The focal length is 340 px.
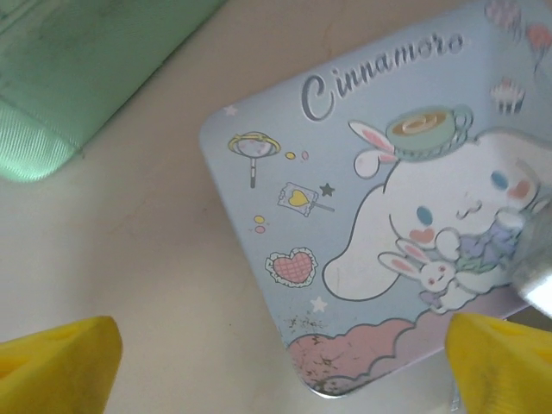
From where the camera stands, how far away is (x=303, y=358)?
12.6 cm

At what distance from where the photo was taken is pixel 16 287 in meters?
0.218

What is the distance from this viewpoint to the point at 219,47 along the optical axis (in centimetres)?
25.5

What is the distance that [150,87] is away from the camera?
0.815 feet

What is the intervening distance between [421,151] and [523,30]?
7.9cm

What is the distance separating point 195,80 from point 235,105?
0.368ft

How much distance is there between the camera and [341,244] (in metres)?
0.136

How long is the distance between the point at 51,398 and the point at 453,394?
0.195 metres

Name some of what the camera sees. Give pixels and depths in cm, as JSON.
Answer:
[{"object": "light blue cartoon box", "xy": [371, 216], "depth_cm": 13.9}]

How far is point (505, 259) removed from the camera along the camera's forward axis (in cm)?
13.1

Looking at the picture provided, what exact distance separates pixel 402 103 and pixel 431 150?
0.025 m

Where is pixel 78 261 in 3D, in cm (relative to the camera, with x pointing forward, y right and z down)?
(22.0, -12.9, 3.7)

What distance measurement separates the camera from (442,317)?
0.127 metres

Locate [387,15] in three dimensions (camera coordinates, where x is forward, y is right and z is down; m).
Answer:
(0.252, 0.083, -0.142)

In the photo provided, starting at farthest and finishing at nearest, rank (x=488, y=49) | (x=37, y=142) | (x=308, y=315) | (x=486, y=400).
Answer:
(x=37, y=142) > (x=488, y=49) > (x=308, y=315) > (x=486, y=400)

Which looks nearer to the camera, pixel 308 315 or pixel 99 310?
pixel 308 315

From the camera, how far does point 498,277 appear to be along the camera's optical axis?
130 mm

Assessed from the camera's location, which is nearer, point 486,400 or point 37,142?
point 486,400
